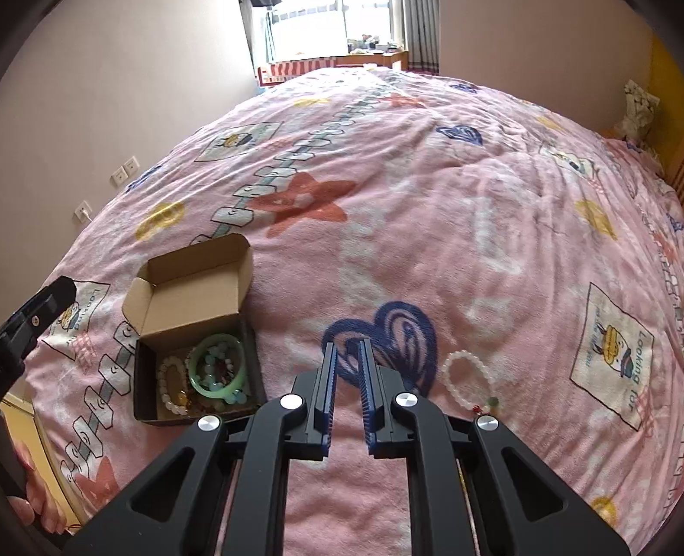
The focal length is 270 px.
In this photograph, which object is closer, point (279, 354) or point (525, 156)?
point (279, 354)

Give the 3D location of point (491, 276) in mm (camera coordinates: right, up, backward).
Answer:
(185, 2, -294)

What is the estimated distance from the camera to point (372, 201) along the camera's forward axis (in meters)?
0.39

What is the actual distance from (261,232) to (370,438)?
0.35 meters

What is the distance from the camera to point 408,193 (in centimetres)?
39.9

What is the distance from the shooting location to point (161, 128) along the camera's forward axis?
115.3 cm

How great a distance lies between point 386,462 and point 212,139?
800 mm

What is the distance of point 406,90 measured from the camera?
750mm

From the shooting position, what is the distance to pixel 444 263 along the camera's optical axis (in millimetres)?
311

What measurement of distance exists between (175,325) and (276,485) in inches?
10.82

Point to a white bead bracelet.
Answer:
(464, 378)

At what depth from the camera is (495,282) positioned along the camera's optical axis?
288mm

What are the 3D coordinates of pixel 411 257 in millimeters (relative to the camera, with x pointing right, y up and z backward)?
(86, 25, -320)

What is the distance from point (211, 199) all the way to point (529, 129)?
90.1 centimetres

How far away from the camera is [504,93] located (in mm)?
803

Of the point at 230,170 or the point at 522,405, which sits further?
the point at 230,170

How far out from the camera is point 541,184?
40.7 centimetres

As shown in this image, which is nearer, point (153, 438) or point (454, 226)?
point (153, 438)
